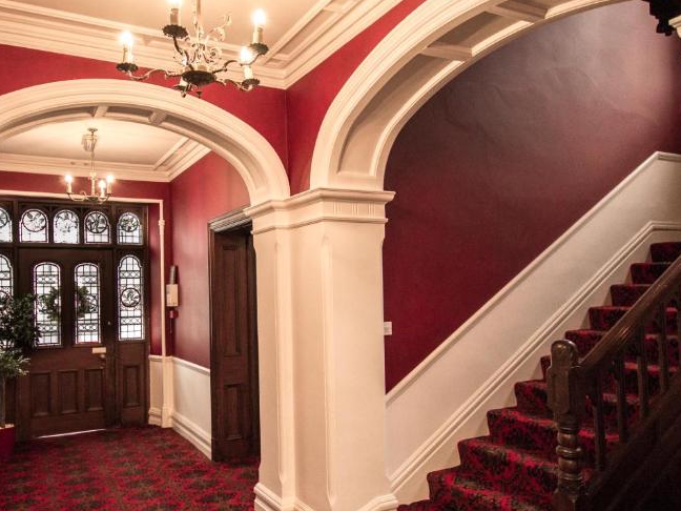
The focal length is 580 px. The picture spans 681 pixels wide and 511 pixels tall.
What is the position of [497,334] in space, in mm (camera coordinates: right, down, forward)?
(1156, 599, 4454)

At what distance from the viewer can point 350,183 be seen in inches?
149

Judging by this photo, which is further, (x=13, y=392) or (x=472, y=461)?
(x=13, y=392)

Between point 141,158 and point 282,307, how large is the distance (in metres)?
3.55

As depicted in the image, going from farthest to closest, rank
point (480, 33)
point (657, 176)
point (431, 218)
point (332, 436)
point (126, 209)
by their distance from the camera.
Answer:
point (126, 209), point (657, 176), point (431, 218), point (332, 436), point (480, 33)

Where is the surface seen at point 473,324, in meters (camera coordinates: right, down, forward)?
(0.96, 0.51, 4.36)

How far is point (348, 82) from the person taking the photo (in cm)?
348

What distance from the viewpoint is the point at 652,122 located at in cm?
569

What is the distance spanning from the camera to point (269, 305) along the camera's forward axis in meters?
4.12

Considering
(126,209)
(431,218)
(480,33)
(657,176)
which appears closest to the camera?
(480,33)

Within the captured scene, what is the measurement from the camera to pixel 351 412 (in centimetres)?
368

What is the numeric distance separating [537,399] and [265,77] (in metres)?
2.96

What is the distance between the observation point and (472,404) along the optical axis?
4272 mm

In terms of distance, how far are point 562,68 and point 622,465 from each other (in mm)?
3216

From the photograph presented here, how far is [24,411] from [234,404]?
8.86ft

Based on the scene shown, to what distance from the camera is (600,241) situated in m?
5.09

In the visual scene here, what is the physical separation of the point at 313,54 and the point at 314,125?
0.45 metres

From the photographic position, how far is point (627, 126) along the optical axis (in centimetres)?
544

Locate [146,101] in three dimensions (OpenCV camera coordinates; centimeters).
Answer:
(-122, -96, 359)

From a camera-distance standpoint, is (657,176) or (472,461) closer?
(472,461)

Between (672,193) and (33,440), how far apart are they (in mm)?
7140

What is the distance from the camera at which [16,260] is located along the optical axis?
21.4ft

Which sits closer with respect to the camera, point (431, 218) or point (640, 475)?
point (640, 475)
